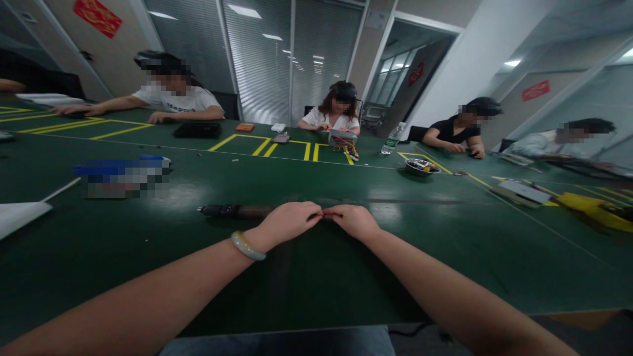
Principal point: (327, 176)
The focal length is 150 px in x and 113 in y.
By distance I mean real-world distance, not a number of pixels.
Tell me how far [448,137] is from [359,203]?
1450 mm

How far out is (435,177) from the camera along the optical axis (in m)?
0.732

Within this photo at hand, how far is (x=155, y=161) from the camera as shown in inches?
19.35

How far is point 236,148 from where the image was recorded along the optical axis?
682 mm

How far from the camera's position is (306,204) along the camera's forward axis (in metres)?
0.320

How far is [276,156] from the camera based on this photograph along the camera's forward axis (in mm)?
669

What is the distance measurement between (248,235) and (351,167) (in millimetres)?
529

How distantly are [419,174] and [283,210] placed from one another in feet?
2.266

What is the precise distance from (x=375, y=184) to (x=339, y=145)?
1.200ft

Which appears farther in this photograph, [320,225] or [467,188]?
[467,188]

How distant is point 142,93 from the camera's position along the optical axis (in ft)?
2.636

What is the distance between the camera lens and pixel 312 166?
0.642m

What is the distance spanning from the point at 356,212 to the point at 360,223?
0.094 ft

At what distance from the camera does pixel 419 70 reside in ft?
7.733

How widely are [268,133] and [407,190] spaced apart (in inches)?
33.13

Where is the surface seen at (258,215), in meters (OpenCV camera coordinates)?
(-0.148, 0.112, 0.328)

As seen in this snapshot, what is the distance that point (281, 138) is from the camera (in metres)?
0.861

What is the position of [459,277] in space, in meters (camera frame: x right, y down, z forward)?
(0.197, 0.200, 0.228)

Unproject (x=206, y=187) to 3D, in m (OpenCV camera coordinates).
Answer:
(-0.344, 0.041, 0.432)
